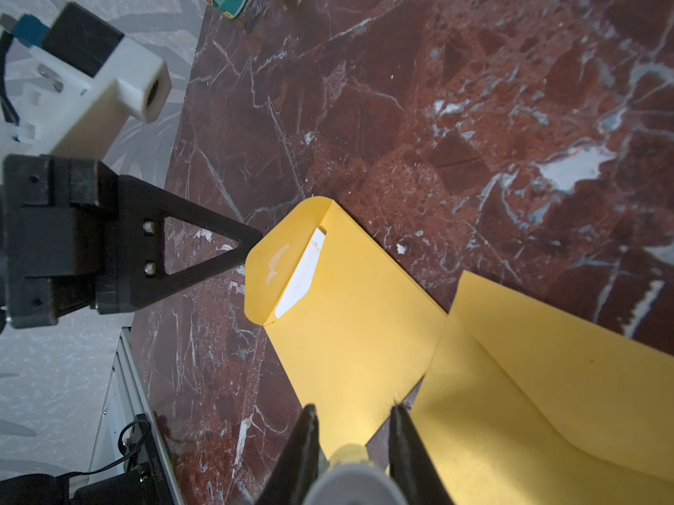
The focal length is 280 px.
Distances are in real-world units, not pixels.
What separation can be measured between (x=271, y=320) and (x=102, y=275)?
0.10 meters

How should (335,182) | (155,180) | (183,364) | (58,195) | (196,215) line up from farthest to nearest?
(155,180)
(183,364)
(335,182)
(196,215)
(58,195)

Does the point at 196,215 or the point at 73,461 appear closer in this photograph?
the point at 196,215

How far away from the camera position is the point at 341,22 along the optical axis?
0.711ft

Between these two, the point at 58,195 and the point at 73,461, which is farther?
the point at 73,461

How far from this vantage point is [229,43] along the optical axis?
37.6cm

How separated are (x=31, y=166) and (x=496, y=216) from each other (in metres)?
0.19

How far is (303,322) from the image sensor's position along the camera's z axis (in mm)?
197

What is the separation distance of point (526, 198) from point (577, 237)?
23 millimetres

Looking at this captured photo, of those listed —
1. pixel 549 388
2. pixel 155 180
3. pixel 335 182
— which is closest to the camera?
pixel 549 388

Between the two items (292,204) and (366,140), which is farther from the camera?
(292,204)

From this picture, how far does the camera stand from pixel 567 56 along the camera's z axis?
110 millimetres

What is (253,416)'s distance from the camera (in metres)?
0.22

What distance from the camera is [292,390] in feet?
0.65

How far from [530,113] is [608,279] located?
0.226 feet

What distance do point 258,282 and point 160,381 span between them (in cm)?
28.4

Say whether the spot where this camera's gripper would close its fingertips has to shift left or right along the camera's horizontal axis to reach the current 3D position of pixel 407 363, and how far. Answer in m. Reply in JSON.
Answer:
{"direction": "right", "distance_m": 0.029}

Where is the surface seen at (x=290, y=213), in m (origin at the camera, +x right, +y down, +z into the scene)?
(-0.033, -0.026, 0.208)

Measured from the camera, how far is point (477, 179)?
5.04 inches

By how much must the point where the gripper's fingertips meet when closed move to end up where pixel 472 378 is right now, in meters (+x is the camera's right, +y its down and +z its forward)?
(0.051, -0.002, 0.021)

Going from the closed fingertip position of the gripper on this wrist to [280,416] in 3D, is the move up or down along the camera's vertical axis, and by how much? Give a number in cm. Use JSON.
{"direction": "down", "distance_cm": 5.7}

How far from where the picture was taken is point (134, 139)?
0.50 metres

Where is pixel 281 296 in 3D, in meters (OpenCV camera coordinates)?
(-0.040, 0.030, 0.210)

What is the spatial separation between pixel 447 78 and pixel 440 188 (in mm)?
56

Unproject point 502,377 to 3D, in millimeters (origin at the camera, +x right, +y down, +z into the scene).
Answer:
(65, 46, 108)

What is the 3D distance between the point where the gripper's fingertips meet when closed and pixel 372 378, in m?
0.06

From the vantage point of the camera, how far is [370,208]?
0.17 meters
